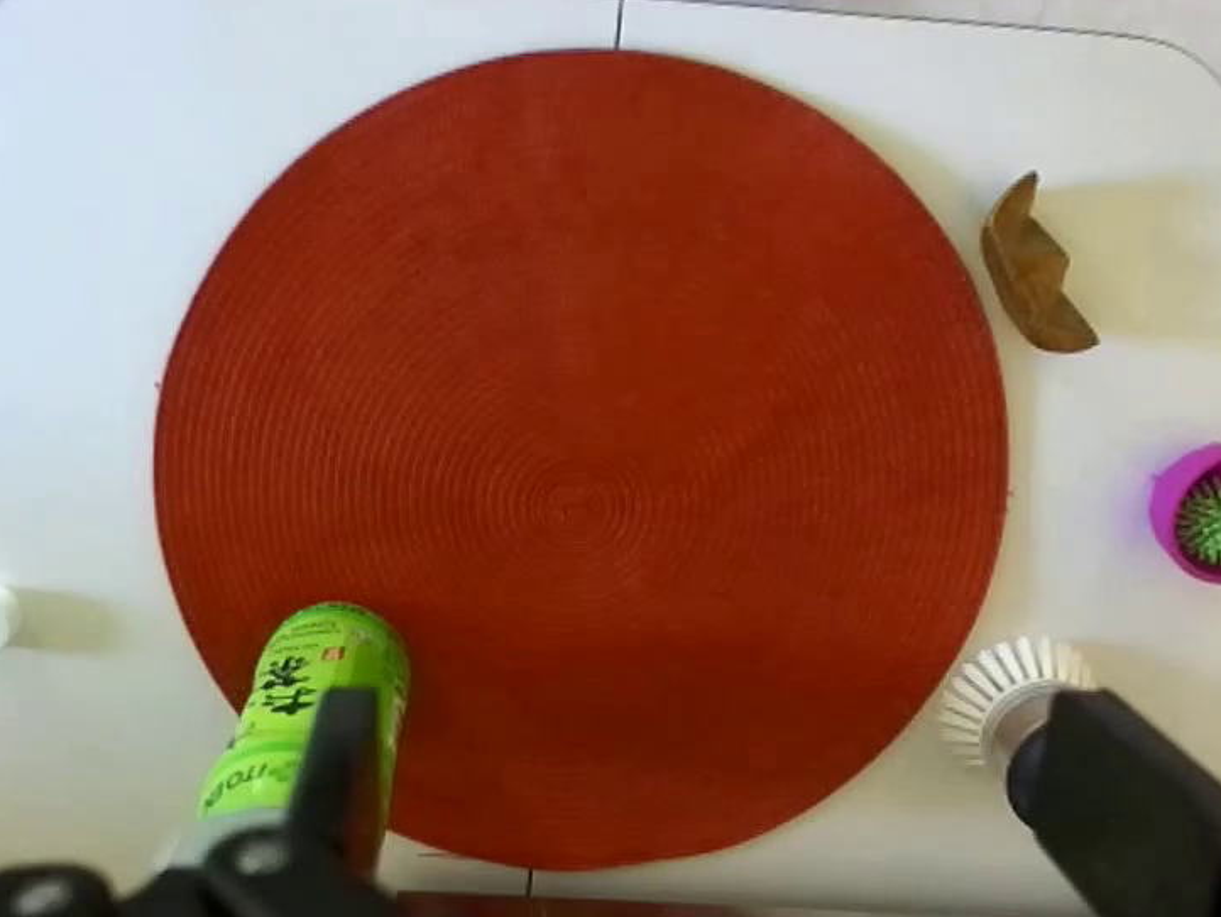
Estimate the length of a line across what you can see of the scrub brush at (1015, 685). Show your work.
Real size ≈ 6.7 cm
Edges: (953, 746), (1060, 642)
Size in pixels = √((1060 - 953)² + (746 - 642)²) = 149 px
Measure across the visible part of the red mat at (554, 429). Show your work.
Real size ≈ 37.3 cm
Edges: (256, 201), (918, 708)
Size in pixels = √((918 - 256)² + (708 - 201)²) = 834 px
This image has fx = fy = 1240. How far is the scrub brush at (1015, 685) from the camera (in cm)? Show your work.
Depth = focal length · real size / size in pixels = 1240 · 6.7 / 149 = 55.8 cm
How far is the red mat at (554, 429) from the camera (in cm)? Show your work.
Depth = focal length · real size / size in pixels = 1240 · 37.3 / 834 = 55.5 cm
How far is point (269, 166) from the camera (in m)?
0.51
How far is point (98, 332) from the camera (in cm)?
53.0
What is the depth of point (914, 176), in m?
0.51
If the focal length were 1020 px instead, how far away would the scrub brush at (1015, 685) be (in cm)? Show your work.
Depth = focal length · real size / size in pixels = 1020 · 6.7 / 149 = 45.9 cm
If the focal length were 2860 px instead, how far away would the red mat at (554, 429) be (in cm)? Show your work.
Depth = focal length · real size / size in pixels = 2860 · 37.3 / 834 = 127.9 cm
